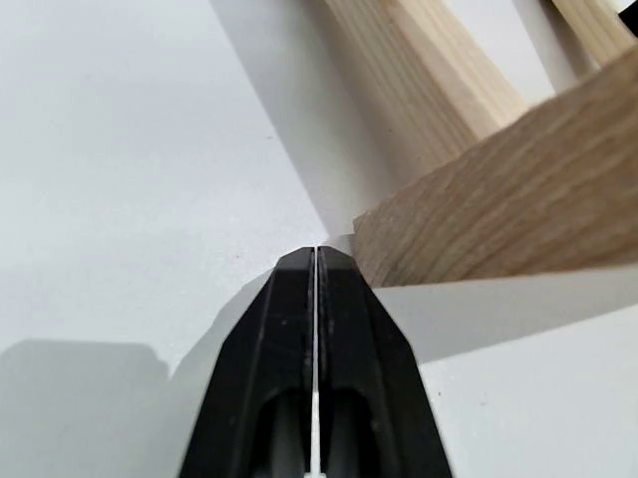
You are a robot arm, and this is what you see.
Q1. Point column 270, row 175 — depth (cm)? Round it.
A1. 12 cm.

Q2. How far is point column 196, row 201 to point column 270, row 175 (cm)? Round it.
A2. 3 cm.

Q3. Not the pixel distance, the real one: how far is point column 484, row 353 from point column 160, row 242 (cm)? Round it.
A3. 13 cm.

